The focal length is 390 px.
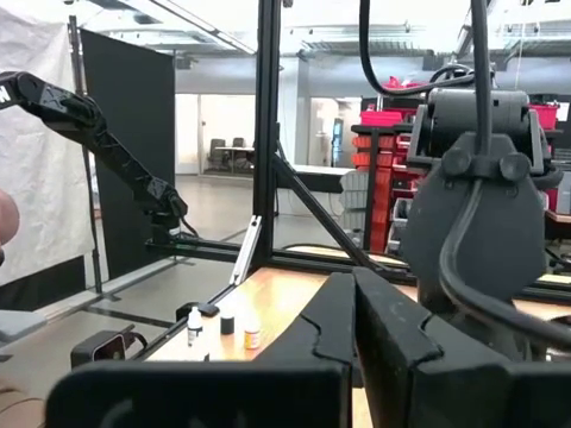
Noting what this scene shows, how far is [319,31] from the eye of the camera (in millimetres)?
4632

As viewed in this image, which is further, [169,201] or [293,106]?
[293,106]

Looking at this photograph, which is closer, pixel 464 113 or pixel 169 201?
pixel 464 113

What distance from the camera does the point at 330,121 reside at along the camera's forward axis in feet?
15.536

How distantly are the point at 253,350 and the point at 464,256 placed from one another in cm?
37.8

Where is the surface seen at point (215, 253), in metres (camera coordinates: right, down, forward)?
(-0.148, 0.086, 0.852)

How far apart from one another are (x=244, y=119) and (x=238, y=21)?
109.7cm

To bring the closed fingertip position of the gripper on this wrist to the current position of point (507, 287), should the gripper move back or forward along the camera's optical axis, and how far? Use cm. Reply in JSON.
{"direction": "forward", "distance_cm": 5.5}

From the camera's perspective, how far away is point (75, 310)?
2.363 metres

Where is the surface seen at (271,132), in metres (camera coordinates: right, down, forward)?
(-0.025, -0.159, 0.766)

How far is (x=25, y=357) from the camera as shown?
6.196 ft

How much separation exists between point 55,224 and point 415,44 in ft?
13.701

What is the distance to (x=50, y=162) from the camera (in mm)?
2216

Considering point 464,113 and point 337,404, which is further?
point 464,113

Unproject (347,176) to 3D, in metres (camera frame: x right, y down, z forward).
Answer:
(0.451, -0.267, 2.754)

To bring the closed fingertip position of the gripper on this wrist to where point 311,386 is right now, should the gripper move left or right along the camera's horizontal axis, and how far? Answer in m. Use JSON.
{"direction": "left", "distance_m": 0.016}

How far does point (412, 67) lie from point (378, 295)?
510.5cm

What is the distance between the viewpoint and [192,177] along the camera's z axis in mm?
5249

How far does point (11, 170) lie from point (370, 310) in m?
2.386

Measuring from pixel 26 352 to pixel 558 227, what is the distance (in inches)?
114.19

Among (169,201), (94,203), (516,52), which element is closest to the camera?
(169,201)

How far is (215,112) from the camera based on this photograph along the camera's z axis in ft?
15.818

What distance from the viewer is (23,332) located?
0.766m

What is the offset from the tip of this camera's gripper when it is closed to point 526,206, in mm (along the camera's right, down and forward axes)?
(88, -23, 56)

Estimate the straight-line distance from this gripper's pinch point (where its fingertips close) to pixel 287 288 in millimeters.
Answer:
601

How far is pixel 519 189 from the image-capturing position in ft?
0.544

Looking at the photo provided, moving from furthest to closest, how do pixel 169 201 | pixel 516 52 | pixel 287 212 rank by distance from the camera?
pixel 516 52 > pixel 287 212 > pixel 169 201
